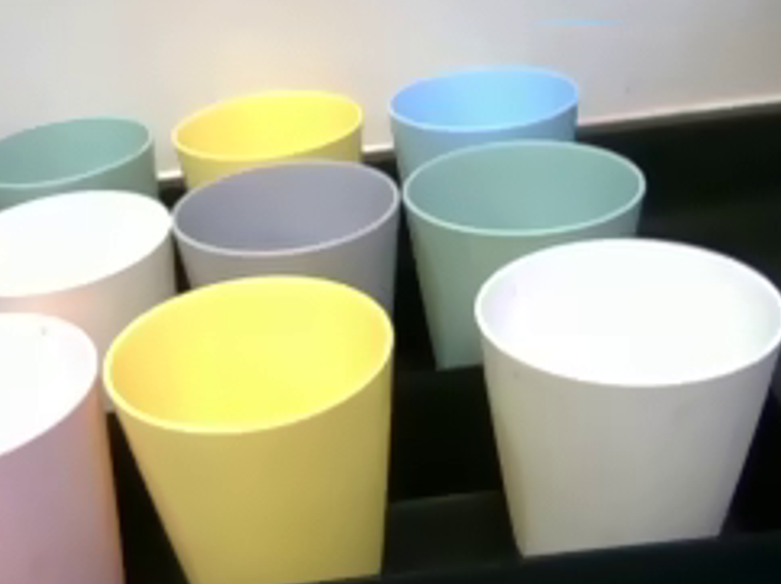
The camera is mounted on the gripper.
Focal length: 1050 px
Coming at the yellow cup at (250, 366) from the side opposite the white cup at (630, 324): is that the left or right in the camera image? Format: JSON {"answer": "left"}
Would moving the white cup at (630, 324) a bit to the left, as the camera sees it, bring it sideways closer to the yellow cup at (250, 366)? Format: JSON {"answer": "yes"}
